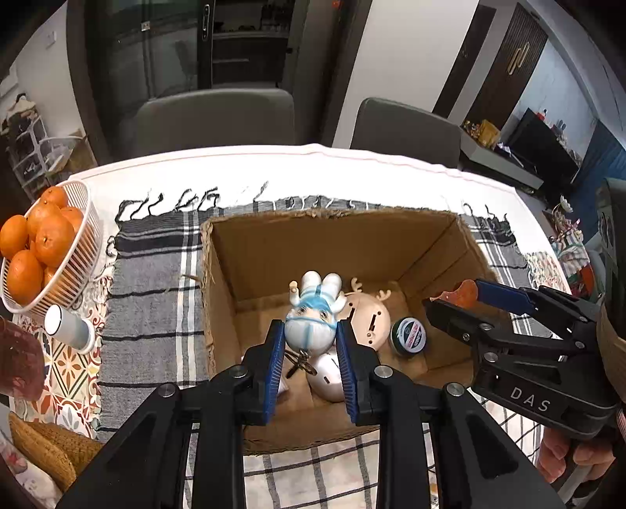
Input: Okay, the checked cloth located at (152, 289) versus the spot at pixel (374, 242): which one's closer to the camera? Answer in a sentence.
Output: In the depth comparison of the checked cloth located at (152, 289) and the spot at pixel (374, 242), the closer one is the spot at pixel (374, 242).
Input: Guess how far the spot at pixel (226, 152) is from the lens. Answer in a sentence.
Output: Along the camera's viewing axis, the spot at pixel (226, 152) is 42.4 cm out.
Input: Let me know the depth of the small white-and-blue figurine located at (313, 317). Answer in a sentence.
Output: The z-distance from the camera to the small white-and-blue figurine located at (313, 317) is 10.9 cm.
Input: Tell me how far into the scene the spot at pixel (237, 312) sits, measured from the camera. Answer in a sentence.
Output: In camera coordinates, the spot at pixel (237, 312) has a depth of 26.2 cm.
